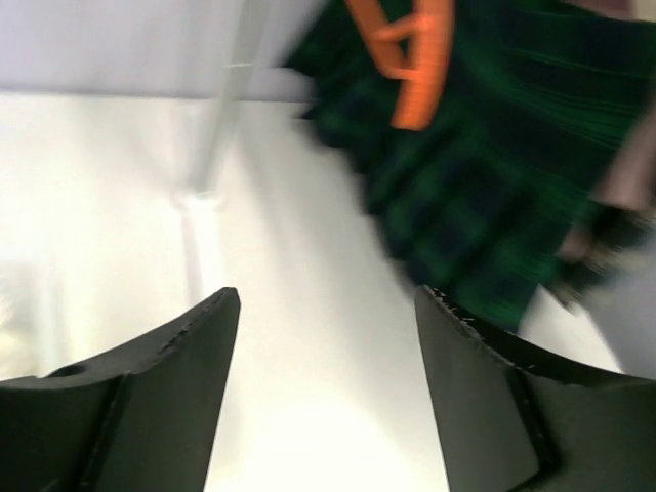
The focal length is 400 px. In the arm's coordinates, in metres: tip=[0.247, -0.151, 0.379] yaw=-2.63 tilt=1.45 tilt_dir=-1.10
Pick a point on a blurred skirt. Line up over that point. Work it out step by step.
Blurred skirt: at (482, 185)
Going straight down, the gripper lands at: (227, 431)
Gap right in the image: about 0.239 m
Gap up in the image: about 0.249 m
Image right, in the arm's axes = (cos(yaw), sin(yaw)) = (cos(-2.63), sin(-2.63)) = (-0.872, -0.490)
Image up, in the arm's axes = (-sin(yaw), cos(yaw)) = (0.490, -0.872)
Move = gap right * image right + gap up * image up = 0.239 * (-0.872, -0.490) + 0.249 * (0.490, -0.872) = (-0.086, -0.334) m
Target = tip + move = (0.247, -0.151) + (-0.086, -0.334) = (0.161, -0.485) m
Length of the move = sqrt((-0.086)^2 + (-0.334)^2) = 0.345 m
Lined up before the move (within 0.02 m)? 0.345 >= 0.02, so no
